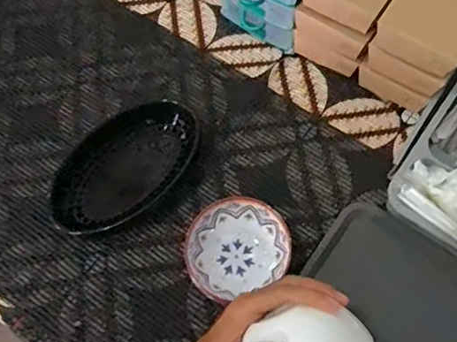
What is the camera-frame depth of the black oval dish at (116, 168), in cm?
66.4
